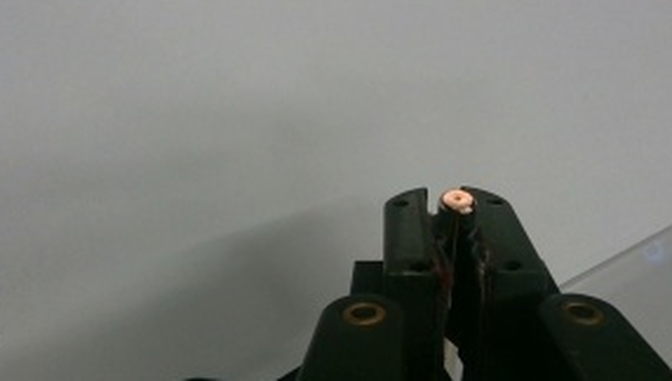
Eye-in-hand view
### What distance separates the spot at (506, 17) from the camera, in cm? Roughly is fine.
Somewhere near 20 centimeters.

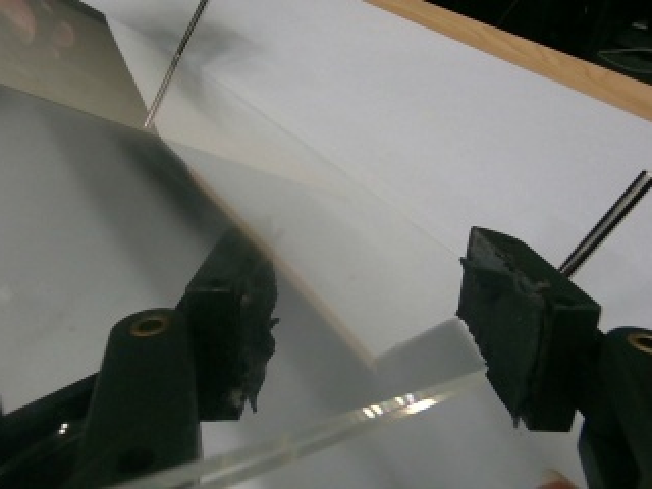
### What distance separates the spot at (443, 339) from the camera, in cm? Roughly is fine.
Somewhere near 18 centimeters.

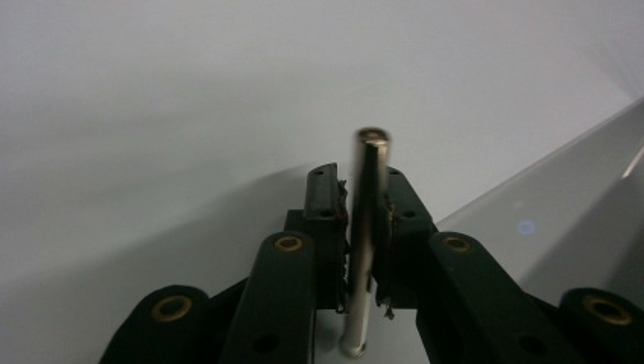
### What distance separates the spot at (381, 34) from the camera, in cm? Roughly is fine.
Somewhere near 17 centimeters.

